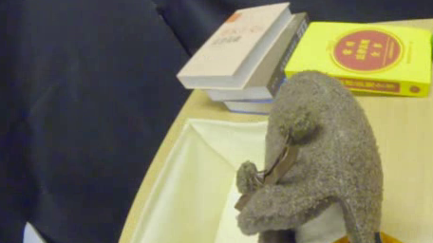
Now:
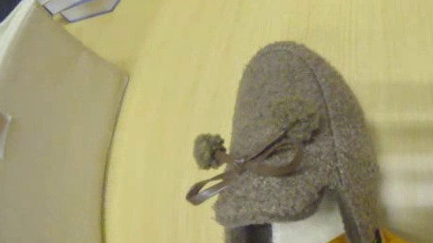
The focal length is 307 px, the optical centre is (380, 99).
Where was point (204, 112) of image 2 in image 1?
out of view
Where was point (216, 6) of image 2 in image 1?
[421, 134]
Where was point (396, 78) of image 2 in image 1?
out of view
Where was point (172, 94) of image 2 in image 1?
[412, 200]
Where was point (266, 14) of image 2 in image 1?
out of view
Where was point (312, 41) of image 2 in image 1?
out of view
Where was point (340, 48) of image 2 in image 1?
out of view
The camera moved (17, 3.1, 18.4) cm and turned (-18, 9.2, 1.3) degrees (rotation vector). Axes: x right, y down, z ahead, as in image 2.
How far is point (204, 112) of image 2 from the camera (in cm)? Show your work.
Same point in image 1: out of view, so can't triangulate
Estimated depth ≈ 22.1 cm
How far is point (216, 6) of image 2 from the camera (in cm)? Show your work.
Same point in image 1: (421, 134)
Lens distortion: too large to triangulate
Estimated depth ≈ 29.0 cm
